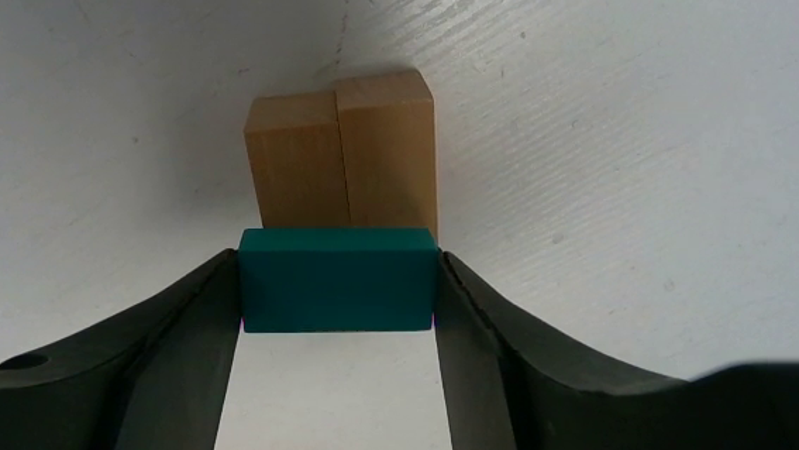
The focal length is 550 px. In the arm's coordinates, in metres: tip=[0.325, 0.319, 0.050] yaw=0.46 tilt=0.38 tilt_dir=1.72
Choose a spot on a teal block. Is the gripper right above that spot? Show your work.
Teal block: at (309, 280)
Where the gripper would land: (337, 261)
Error right in the image ~ -0.009 m
Error up in the image ~ 0.003 m
Image right, in the arm's axes = (cos(yaw), sin(yaw)) = (cos(0.46), sin(0.46)) = (0.896, 0.444)
Image up, in the arm's axes = (-sin(yaw), cos(yaw)) = (-0.444, 0.896)
Move = error right * image right + error up * image up = -0.009 * (0.896, 0.444) + 0.003 * (-0.444, 0.896) = (-0.009, -0.001) m
Goal = tip + move = (0.325, 0.319) + (-0.009, -0.001) = (0.316, 0.318) m
Length of the move = sqrt((-0.009)**2 + (-0.001)**2) = 0.009 m
Lined up (within 0.02 m)? 0.009 < 0.02, so yes
